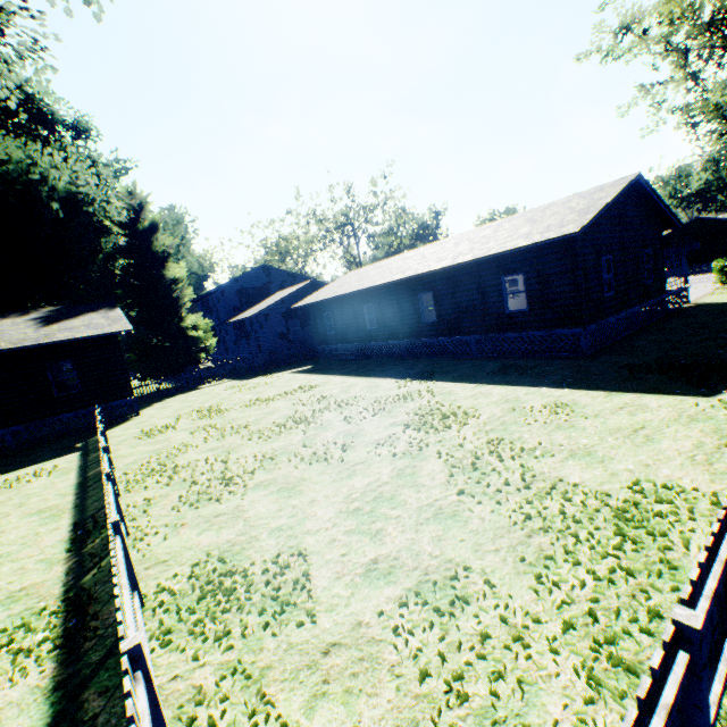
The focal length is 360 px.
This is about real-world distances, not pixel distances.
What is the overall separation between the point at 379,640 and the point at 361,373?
52.3 feet

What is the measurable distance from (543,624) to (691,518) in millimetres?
2568

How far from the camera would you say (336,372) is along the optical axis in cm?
2147

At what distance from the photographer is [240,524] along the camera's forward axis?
643 centimetres

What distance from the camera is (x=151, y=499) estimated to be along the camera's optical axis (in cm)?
820

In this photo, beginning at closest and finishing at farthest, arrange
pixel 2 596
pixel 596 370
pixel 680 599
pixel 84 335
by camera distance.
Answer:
pixel 680 599, pixel 2 596, pixel 596 370, pixel 84 335

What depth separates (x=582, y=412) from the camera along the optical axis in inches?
334

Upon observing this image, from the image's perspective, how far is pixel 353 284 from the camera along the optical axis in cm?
2433

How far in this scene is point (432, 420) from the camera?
9883mm

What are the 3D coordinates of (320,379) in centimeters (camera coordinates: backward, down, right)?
(-1977, 90, -232)

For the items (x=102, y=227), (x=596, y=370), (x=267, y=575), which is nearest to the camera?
(x=267, y=575)

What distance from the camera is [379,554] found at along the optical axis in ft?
16.2

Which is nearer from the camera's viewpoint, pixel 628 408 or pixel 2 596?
pixel 2 596

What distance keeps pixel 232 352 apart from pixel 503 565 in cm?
3886

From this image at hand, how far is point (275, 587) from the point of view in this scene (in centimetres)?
464

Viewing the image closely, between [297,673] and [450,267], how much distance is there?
1530cm

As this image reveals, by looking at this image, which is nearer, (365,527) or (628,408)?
(365,527)

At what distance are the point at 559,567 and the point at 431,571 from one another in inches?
57.4

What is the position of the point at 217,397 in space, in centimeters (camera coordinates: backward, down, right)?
(-2062, 190, -828)

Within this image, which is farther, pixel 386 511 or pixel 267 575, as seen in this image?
pixel 386 511

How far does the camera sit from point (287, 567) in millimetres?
5012

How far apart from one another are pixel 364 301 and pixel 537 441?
17.5 m

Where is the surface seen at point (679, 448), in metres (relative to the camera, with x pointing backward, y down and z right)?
(-6.18, 1.44, 5.38)
